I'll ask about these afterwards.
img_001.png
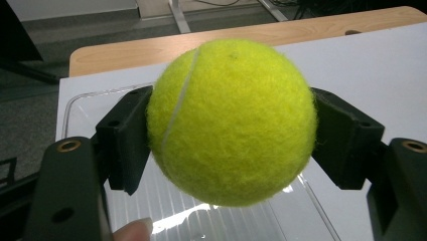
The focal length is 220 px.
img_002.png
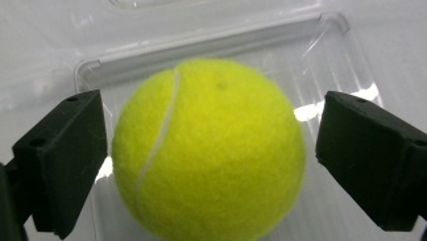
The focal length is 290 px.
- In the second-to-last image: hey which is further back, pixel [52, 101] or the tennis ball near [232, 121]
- Pixel [52, 101]
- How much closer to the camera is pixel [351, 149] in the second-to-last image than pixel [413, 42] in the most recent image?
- 87 mm
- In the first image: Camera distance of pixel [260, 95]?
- Roughly 77 mm
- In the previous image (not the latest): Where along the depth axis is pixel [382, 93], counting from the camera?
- Roughly 329 mm
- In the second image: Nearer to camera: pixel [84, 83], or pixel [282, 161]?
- Pixel [282, 161]
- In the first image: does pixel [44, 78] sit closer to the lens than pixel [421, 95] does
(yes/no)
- No
